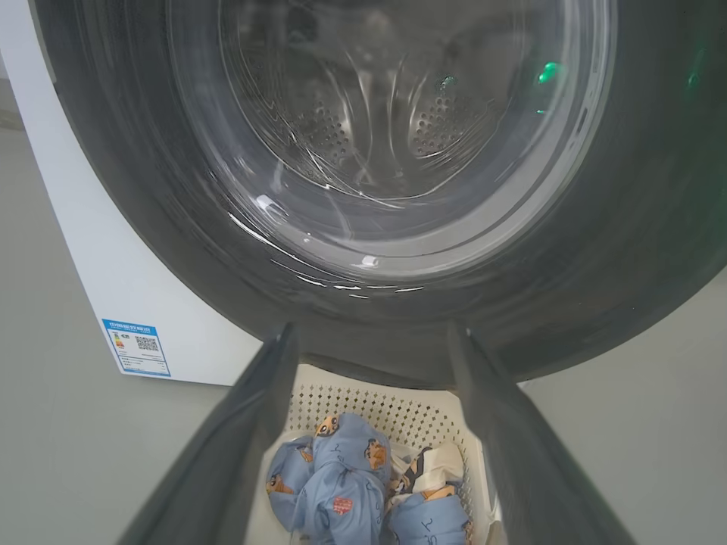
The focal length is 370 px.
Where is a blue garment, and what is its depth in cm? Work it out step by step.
Pixel: (427, 523)
Edge pixels: (388, 518), (468, 518)
Size in pixels = 468 - 388 = 80 px
Physical size ~ 8.1 cm
Depth = focal length * physical size / size in pixels = 370 * 8.1 / 80 = 37.5 cm
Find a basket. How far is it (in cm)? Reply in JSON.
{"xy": [417, 415], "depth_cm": 48.0}
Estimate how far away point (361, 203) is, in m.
0.375
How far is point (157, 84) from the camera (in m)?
0.268
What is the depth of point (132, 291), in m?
0.399
